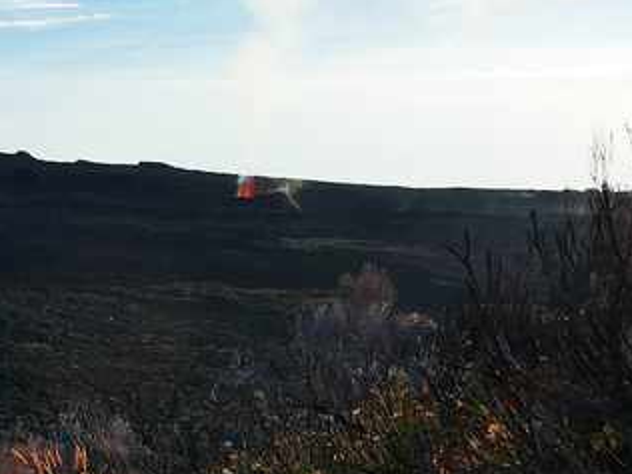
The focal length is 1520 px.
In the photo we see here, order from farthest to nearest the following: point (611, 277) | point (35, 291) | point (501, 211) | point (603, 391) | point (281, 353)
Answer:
point (501, 211) > point (35, 291) > point (281, 353) > point (611, 277) > point (603, 391)

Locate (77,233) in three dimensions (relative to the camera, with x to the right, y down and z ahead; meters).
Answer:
(-9.48, -0.15, 59.86)

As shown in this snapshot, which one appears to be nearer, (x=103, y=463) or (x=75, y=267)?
(x=103, y=463)

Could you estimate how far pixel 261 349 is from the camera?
35806mm

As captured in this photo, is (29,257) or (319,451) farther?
(29,257)

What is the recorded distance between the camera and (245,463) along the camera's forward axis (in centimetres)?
722

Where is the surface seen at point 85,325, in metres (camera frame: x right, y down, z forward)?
(-5.91, 2.26, 38.67)

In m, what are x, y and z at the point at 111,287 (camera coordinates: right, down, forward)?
(-6.20, 1.52, 45.71)

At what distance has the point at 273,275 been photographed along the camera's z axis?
174 feet

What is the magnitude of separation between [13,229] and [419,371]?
162 feet

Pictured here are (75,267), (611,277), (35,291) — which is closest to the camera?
(611,277)

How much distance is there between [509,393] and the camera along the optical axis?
229 inches

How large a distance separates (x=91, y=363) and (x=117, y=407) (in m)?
10.4

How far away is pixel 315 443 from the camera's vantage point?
7.65 metres

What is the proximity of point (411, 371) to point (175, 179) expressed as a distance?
66922 mm

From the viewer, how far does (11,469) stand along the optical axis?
742cm

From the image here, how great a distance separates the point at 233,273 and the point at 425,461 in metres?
47.0

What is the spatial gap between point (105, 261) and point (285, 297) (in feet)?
28.7

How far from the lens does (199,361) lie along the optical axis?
34.9 metres

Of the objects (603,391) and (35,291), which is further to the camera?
(35,291)

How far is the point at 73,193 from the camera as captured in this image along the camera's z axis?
72160 millimetres

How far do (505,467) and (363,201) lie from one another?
245 feet

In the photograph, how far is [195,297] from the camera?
4552cm
